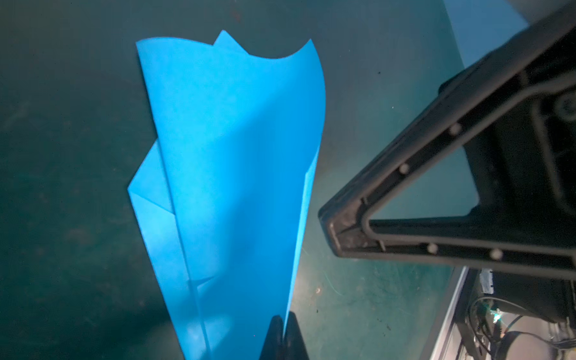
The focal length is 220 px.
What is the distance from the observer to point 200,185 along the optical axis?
100 millimetres

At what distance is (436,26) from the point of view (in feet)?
1.118

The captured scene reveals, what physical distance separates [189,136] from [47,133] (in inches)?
1.85

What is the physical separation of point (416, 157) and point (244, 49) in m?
0.108

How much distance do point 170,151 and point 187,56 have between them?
0.046 m

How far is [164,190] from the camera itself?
0.092m

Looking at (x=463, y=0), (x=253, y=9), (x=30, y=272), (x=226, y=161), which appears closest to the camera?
(x=30, y=272)

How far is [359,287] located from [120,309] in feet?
0.466

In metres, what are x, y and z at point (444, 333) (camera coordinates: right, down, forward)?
(0.159, 0.146, 0.217)

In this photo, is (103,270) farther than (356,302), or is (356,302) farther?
(356,302)

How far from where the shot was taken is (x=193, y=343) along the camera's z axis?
0.090 metres

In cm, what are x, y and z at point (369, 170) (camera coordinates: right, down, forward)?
(2.9, -0.3, 7.8)

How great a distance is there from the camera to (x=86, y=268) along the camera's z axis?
7.5 cm

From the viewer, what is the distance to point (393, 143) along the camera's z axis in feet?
0.255

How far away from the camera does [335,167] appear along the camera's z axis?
0.159 metres

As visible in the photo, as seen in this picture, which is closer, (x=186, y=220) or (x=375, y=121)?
(x=186, y=220)

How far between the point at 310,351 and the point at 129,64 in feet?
0.544

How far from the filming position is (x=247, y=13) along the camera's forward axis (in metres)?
0.133

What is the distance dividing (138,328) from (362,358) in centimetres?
14.3

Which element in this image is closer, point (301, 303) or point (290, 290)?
point (290, 290)

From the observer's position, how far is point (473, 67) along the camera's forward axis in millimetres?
72

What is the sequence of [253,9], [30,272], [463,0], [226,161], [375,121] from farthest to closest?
[463,0] > [375,121] > [253,9] > [226,161] > [30,272]

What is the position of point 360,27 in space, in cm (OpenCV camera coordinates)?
(6.8, -13.3, 20.8)
